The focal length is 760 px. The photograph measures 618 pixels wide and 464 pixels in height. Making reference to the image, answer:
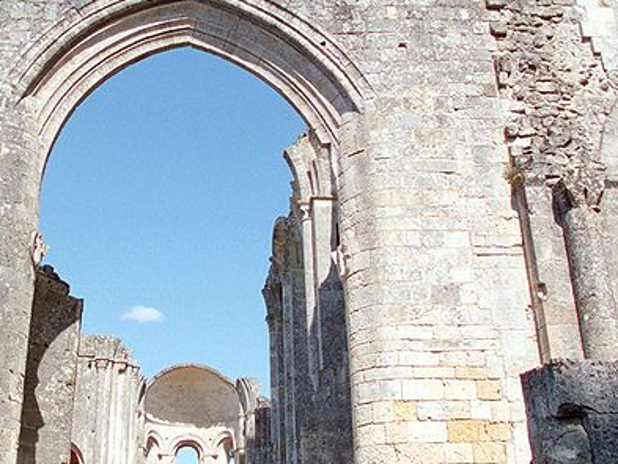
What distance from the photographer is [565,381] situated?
357 cm

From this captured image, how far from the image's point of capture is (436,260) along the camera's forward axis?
31.1ft

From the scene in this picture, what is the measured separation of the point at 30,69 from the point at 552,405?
8.52 meters

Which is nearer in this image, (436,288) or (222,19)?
(436,288)

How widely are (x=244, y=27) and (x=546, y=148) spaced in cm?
442

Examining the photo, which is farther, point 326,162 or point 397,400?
point 326,162

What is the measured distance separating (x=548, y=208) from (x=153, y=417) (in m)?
25.9

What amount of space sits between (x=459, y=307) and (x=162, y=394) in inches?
1024

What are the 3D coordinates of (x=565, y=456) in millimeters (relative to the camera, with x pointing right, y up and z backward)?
(1073, -971, -3485)

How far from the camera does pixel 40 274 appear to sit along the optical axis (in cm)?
1025

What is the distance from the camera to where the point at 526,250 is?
9.71 m

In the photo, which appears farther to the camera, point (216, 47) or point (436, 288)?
point (216, 47)

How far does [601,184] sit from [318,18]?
4.25 meters

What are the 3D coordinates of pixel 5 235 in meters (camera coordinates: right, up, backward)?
(-3.85, -0.04, -9.08)

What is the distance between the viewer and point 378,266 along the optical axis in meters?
9.40

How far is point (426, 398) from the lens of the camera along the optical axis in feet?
29.0

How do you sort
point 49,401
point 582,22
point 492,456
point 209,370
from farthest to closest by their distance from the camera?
point 209,370 > point 582,22 > point 49,401 > point 492,456

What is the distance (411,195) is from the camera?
9.74 metres

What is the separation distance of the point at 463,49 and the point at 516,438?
5.11 meters

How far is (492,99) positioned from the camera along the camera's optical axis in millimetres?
10471

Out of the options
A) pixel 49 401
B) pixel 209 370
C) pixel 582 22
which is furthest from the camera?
pixel 209 370

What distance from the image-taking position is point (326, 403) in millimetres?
10408

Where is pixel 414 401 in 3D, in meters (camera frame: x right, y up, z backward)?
(1.12, -1.91, -8.79)
